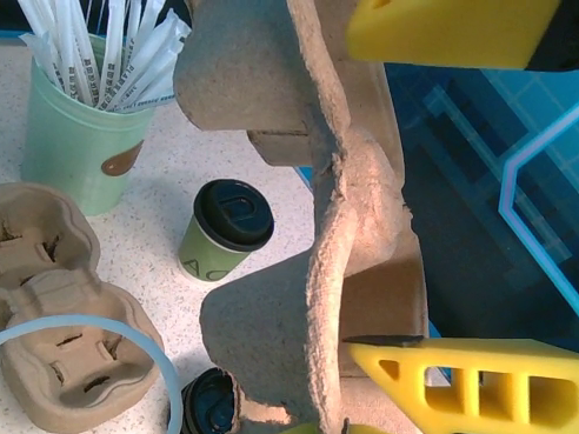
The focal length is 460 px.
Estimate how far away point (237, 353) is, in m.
0.116
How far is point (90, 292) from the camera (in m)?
0.382
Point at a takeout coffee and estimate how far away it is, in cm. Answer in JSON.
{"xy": [217, 239], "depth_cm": 46.6}
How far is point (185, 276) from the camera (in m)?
0.547
